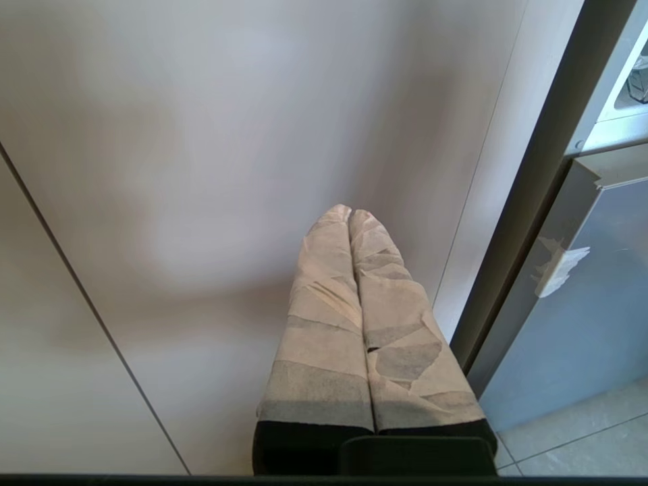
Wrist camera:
Prompt: Is the beige cabinet panel at column 181, row 169 further back in the scene than the point at column 144, row 347? Return a boolean.
Response: False

Prompt: What's the spatial distance between the point at column 287, row 145 and the beige cabinet panel at column 181, row 169?
Response: About 9.8 cm

Prompt: What depth does the camera see the point at column 26, row 39 at?
Response: About 28.1 cm

Prompt: Give the depth of the point at column 221, row 284 relative to the camera.
Response: About 50.8 cm

Prompt: How far is the point at column 227, row 362 from where the picture was taken?
Response: About 62.5 cm

Prompt: From where this photo was taken, how far away is the point at column 295, row 222?
Response: About 48.0 cm

